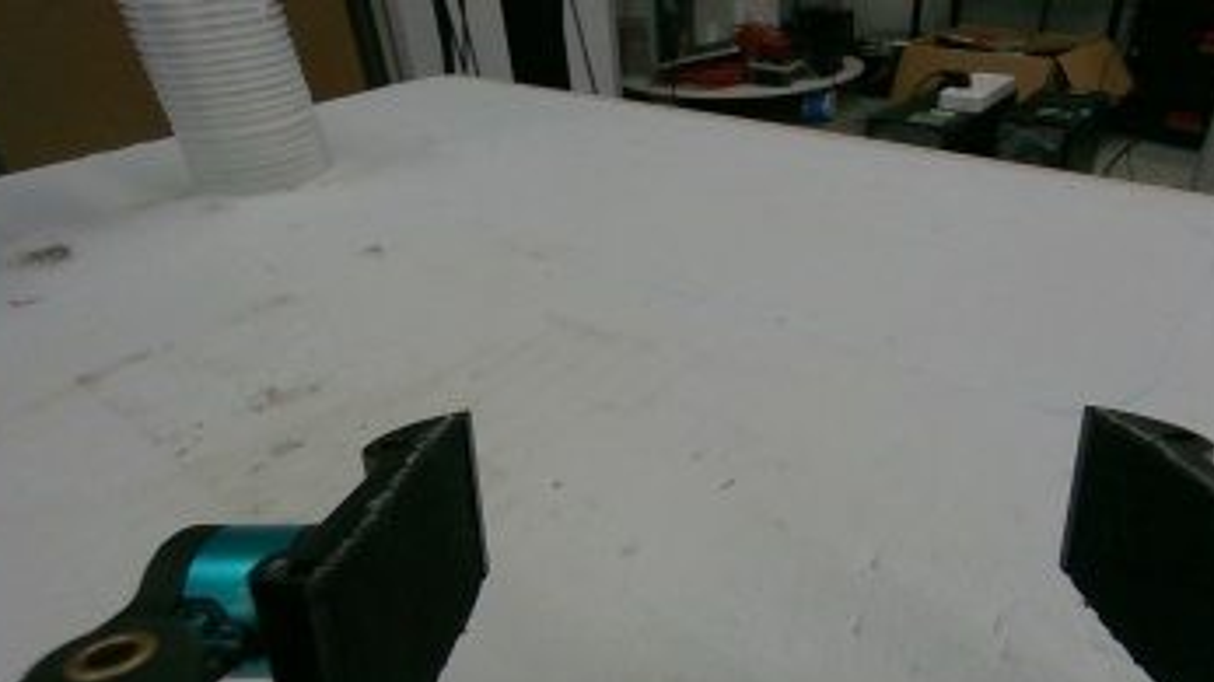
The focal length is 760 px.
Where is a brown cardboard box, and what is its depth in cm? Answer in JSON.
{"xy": [1044, 61], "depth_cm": 140.4}
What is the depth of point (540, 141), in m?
0.45
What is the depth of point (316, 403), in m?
0.23
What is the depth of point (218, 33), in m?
0.36
